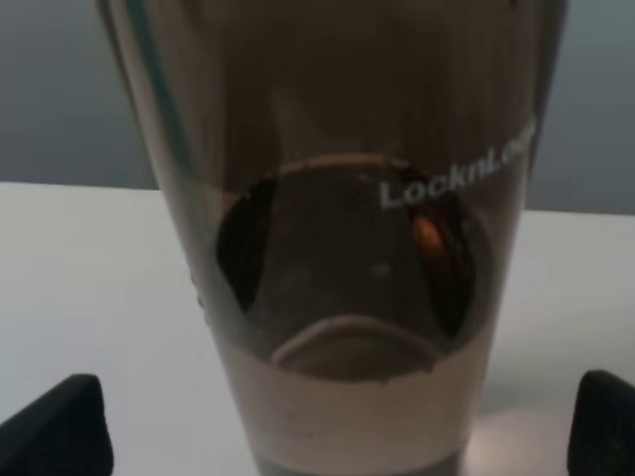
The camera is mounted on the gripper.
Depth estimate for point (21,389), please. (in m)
0.236 m
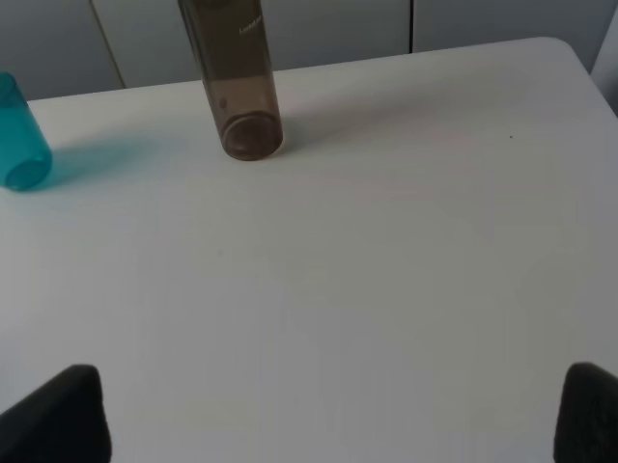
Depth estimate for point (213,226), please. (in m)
0.447 m
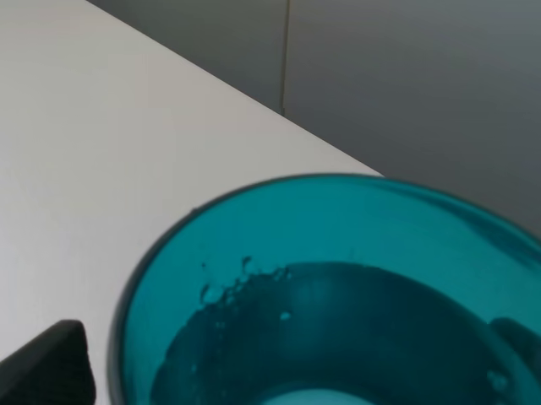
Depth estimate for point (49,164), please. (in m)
0.269 m
